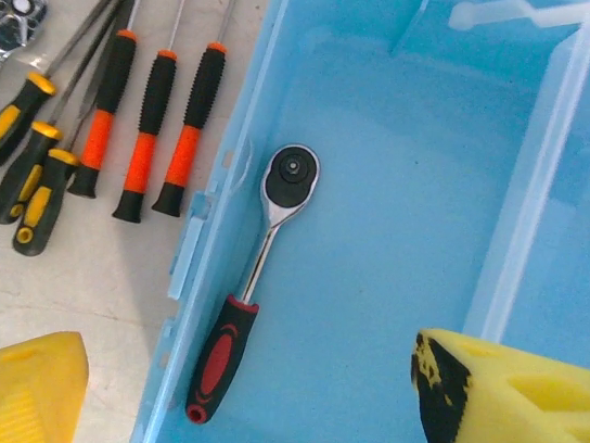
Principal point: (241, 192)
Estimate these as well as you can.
Operator: Could you estimate how far the red-and-black handle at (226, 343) is from the gripper's fingertips in each direction? Please give signed x, y, z in meters, where the axes are x right, y down, z forward.
Robot: (-0.009, 0.040, 0.119)
